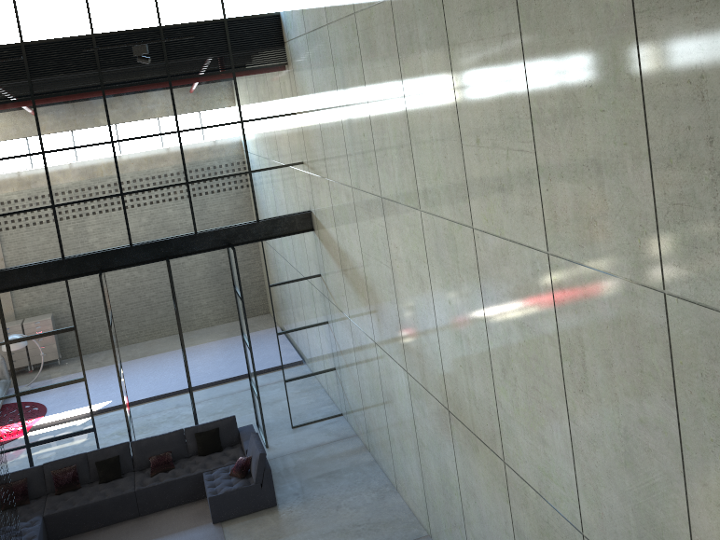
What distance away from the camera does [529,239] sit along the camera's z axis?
644cm

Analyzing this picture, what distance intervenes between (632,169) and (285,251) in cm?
1024

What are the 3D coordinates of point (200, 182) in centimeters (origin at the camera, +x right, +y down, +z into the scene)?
(-273, -151, 1403)

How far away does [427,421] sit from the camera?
1025 cm

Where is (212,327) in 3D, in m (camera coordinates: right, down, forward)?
(-3.97, 1.52, 22.49)

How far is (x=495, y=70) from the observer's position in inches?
249

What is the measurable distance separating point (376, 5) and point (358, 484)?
24.3 ft

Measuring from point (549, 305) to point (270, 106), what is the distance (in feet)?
29.1

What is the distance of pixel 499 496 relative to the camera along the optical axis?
8378 millimetres

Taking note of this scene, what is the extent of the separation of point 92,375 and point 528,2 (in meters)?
16.6

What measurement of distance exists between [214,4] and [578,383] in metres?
9.94

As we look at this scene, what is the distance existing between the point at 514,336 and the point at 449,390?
2.21 m

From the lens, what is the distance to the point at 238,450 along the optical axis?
1371cm

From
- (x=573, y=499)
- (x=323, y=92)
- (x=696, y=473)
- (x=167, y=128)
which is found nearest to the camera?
(x=696, y=473)

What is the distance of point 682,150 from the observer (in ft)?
14.4

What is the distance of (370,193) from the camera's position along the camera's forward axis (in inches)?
419

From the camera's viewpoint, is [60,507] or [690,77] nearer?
[690,77]

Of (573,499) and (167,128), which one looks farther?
(167,128)

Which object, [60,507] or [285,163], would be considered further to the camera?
[285,163]

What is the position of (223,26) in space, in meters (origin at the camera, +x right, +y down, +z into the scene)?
(-2.34, -4.14, 13.62)

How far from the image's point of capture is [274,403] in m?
16.6

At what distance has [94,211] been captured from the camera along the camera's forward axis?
13653mm

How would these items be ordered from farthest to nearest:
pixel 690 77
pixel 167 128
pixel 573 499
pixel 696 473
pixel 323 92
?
1. pixel 167 128
2. pixel 323 92
3. pixel 573 499
4. pixel 696 473
5. pixel 690 77
